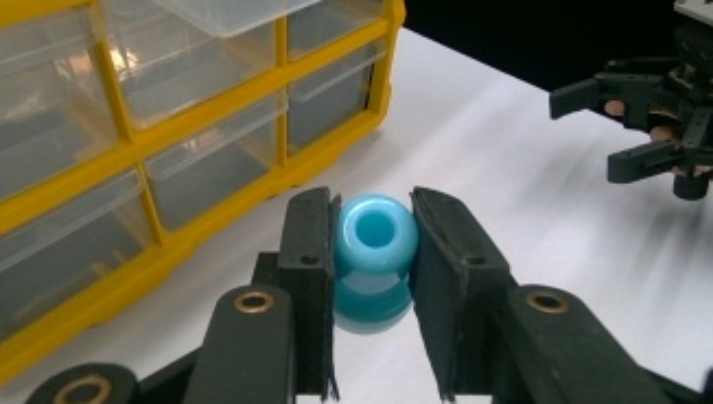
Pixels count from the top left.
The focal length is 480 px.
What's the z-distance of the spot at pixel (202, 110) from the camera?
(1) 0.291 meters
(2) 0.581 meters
1
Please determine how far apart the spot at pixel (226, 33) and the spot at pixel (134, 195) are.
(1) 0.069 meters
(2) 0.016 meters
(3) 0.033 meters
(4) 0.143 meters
4
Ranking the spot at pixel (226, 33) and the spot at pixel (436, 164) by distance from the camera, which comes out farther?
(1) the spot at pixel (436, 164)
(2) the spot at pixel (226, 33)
1
